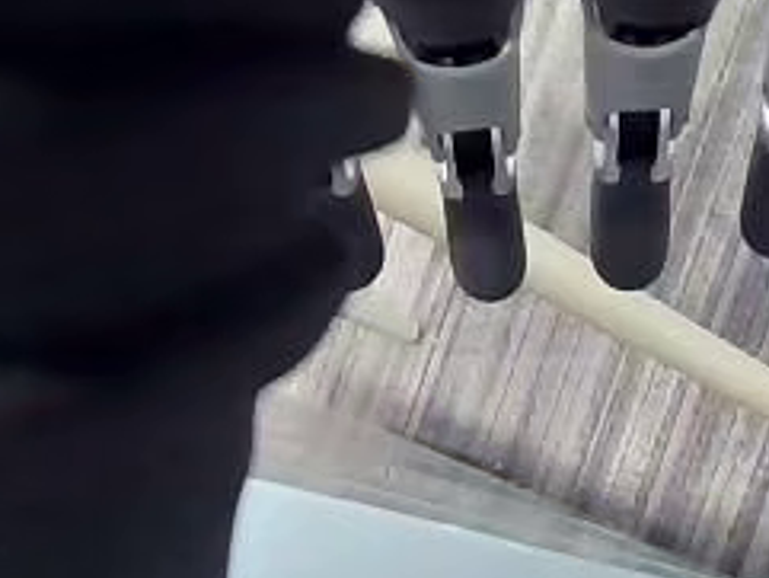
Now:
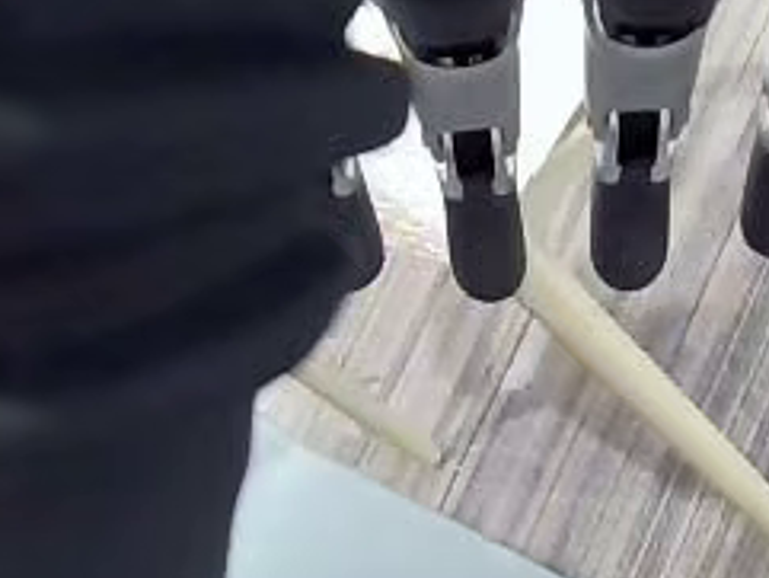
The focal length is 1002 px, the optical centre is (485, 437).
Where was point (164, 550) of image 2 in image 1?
on the gripper
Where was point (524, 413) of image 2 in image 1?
hidden
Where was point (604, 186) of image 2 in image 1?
on the gripper
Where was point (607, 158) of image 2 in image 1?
on the gripper
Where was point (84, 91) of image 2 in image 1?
on the gripper
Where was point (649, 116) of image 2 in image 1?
on the gripper
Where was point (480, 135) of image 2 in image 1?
on the gripper
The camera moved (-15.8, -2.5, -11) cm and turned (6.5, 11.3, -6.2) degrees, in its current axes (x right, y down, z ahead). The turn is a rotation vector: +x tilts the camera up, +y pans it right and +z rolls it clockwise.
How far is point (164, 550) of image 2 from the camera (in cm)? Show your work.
Same point in image 1: it moves with the camera, so can't triangulate
Depth ≈ 6.4 cm
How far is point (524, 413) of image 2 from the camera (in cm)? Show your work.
Same point in image 1: hidden, so can't triangulate
Depth ≈ 81.8 cm
